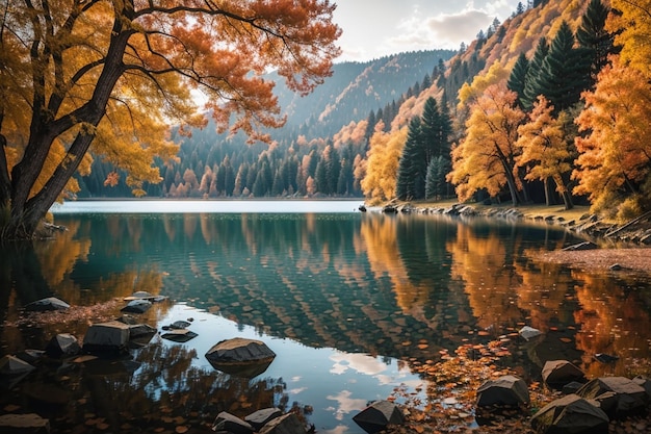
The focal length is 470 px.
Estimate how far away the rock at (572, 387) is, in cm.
649.6
